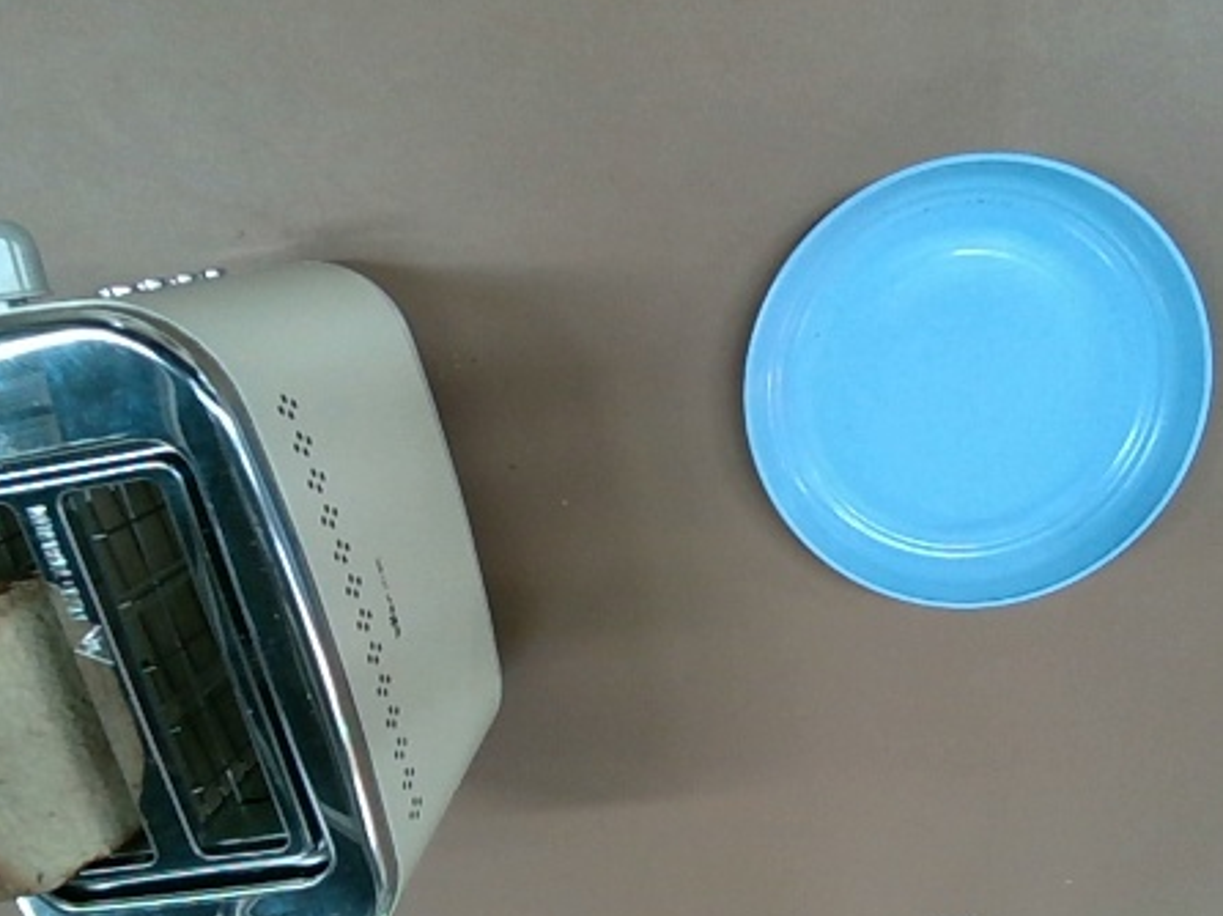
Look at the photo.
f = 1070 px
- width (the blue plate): 200 millimeters
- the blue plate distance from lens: 472 millimeters
